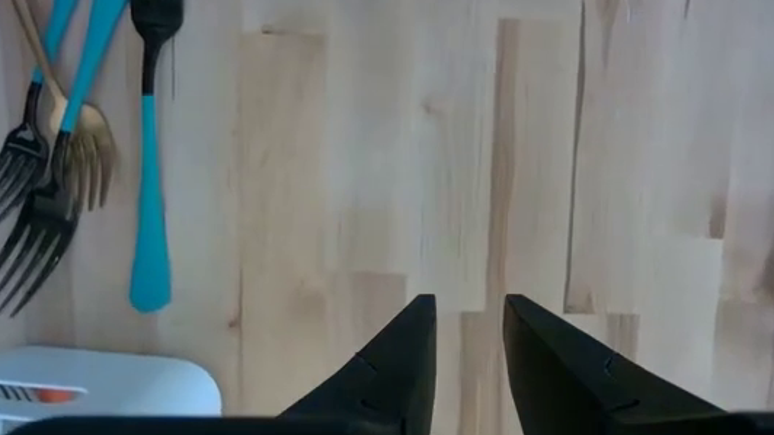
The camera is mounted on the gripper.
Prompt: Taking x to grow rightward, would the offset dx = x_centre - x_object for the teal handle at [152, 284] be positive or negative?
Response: positive

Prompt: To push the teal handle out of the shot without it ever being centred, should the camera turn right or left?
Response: right

